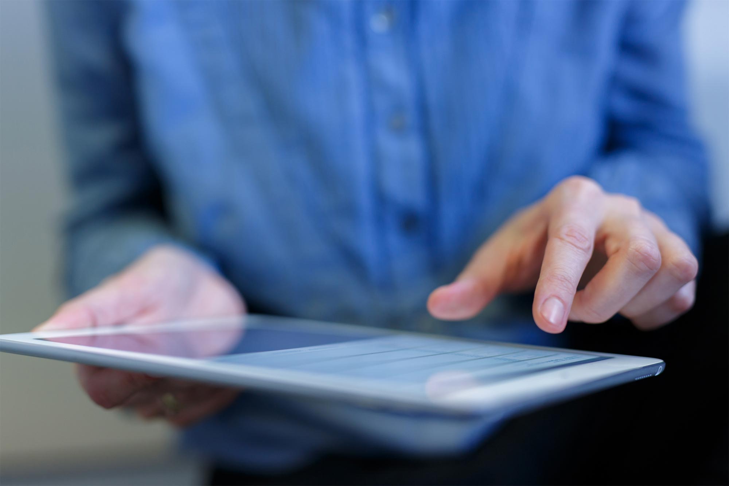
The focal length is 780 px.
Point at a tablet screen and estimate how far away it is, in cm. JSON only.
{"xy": [347, 354], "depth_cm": 30.1}
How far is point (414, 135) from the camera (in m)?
0.420
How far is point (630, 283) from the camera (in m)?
0.294
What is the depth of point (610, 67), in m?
0.412
